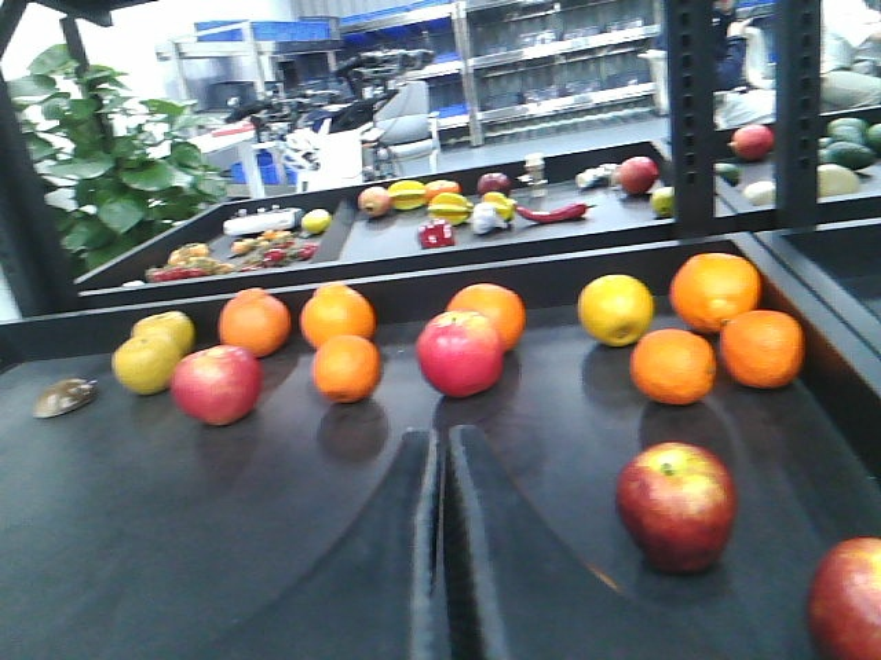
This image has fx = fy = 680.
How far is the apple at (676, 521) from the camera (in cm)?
43.9
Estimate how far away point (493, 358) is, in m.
0.72
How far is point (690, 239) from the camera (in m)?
0.92
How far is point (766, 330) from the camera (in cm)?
63.5
